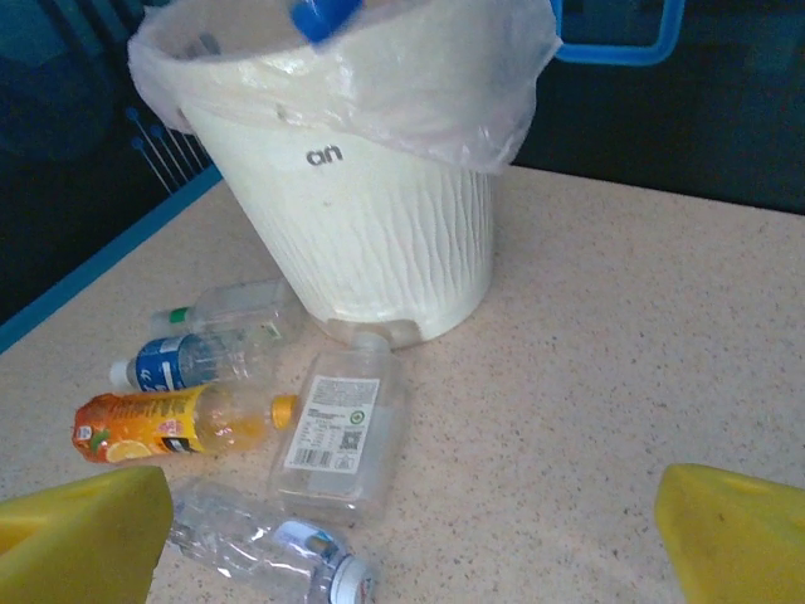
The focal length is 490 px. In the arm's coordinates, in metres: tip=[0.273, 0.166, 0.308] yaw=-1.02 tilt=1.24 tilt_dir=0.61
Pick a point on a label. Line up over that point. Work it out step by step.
Label: at (331, 433)
Going straight down, the gripper lands: below the picture
Offset right in the picture ≈ -0.108 m
Offset up in the picture ≈ 0.163 m
Picture right, in the arm's axes = (cos(yaw), sin(yaw)) = (cos(-1.02), sin(-1.02)) = (0.523, -0.852)
Picture up, in the arm's axes = (-sin(yaw), cos(yaw)) = (0.852, 0.523)
Move = offset right × picture right + offset up × picture up = -0.108 × (0.523, -0.852) + 0.163 × (0.852, 0.523) = (0.082, 0.177) m
New position = tip + move = (0.273, 0.166) + (0.082, 0.177) = (0.355, 0.343) m
Length of the move = √(0.082² + 0.177²) = 0.195 m
Already lined up (within 0.02 m)? 0.195 ≥ 0.02, so no
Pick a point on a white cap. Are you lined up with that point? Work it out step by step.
White cap: at (354, 581)
Going straight down, the gripper lands: below the picture
Offset right in the picture ≈ -0.085 m
Offset up in the picture ≈ 0.056 m
Picture right, in the arm's axes = (cos(yaw), sin(yaw)) = (cos(-1.02), sin(-1.02)) = (0.523, -0.852)
Picture up, in the arm's axes = (-sin(yaw), cos(yaw)) = (0.852, 0.523)
Move = offset right × picture right + offset up × picture up = -0.085 × (0.523, -0.852) + 0.056 × (0.852, 0.523) = (0.003, 0.102) m
New position = tip + move = (0.273, 0.166) + (0.003, 0.102) = (0.276, 0.268) m
Length of the move = √(0.003² + 0.102²) = 0.102 m
Lined up (within 0.02 m)? 0.102 ≥ 0.02, so no
